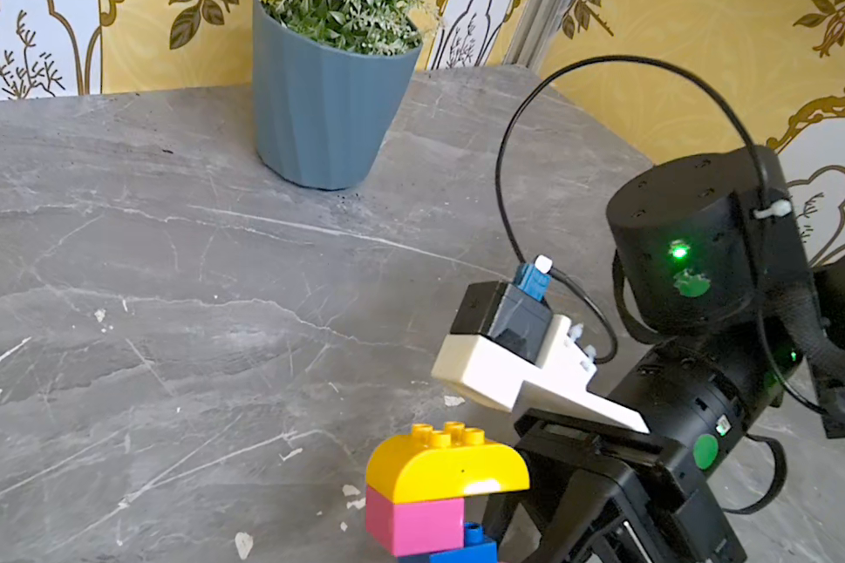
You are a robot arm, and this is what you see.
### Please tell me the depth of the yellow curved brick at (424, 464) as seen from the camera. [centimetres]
21.6 centimetres.

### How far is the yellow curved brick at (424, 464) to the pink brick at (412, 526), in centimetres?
2.3 centimetres.

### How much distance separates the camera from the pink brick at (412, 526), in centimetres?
21.9 centimetres.

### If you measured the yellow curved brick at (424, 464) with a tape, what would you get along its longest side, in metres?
0.058 metres.

